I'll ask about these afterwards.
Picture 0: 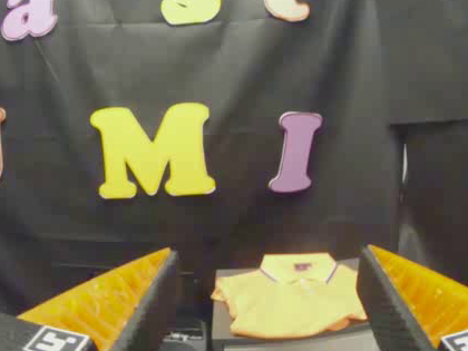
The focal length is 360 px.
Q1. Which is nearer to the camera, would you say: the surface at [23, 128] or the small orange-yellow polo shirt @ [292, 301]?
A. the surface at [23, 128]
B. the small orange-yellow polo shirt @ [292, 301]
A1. B

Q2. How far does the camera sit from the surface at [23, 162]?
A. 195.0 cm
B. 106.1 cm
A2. B

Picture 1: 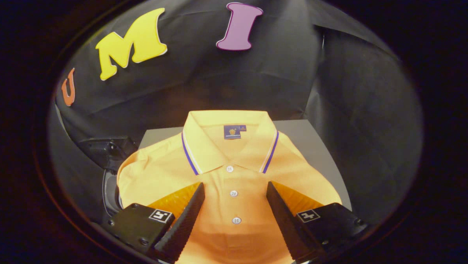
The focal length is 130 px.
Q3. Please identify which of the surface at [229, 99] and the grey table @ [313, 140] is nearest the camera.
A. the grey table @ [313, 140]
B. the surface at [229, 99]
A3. A

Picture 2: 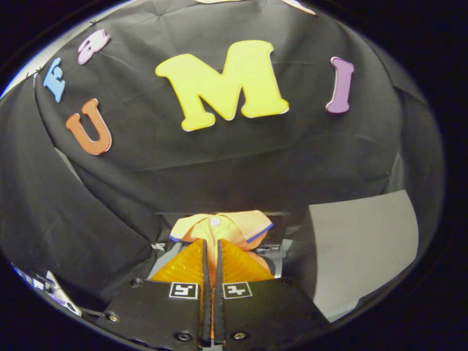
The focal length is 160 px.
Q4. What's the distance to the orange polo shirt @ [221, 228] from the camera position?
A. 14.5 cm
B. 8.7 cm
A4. A

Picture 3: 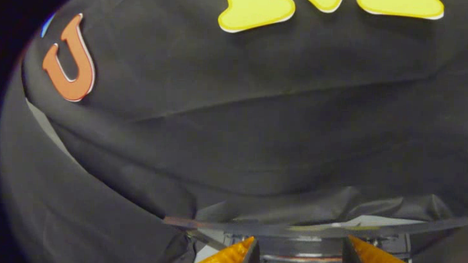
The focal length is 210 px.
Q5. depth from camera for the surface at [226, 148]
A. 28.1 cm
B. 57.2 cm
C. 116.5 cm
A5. B

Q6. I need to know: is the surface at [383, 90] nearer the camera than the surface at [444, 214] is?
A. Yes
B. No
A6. A

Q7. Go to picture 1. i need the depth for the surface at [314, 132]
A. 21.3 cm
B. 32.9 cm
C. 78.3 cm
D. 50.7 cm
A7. A

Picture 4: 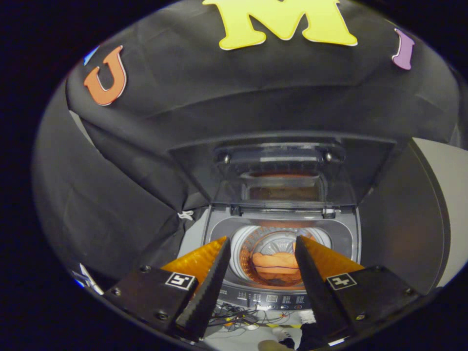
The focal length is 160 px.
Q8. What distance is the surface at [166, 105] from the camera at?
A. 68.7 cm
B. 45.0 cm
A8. B

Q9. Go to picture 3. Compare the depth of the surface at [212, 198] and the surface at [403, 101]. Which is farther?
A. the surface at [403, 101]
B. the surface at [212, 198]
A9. B

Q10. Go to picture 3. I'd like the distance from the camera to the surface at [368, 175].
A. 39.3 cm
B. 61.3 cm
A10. B

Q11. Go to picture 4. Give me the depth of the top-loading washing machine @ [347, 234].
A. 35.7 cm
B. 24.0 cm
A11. B

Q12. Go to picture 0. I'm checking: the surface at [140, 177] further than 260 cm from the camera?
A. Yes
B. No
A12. B

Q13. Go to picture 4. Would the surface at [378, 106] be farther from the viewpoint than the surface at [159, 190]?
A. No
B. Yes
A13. A

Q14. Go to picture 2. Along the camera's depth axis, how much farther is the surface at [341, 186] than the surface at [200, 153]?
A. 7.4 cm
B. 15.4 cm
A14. B

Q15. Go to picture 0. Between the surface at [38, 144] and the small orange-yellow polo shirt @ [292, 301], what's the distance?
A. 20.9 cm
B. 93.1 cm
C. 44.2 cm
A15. B

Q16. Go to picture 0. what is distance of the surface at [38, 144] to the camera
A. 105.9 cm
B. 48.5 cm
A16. A

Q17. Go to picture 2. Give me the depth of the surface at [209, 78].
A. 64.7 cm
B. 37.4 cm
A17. B

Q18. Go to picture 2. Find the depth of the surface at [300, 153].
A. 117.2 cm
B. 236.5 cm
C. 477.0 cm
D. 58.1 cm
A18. D

